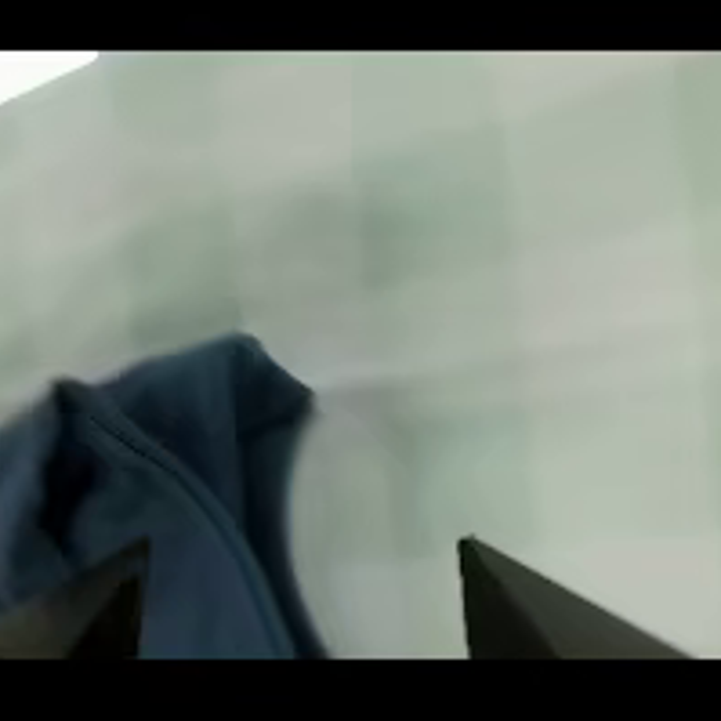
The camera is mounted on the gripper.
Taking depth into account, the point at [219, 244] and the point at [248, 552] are 0.090 meters apart.
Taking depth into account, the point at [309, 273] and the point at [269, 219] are 0.020 meters apart.
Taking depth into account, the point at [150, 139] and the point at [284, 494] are 0.117 meters apart.
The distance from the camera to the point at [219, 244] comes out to 0.243 meters.
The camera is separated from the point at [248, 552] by 0.234 meters.
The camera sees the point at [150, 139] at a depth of 0.256 meters.
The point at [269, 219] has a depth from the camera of 0.237 meters.
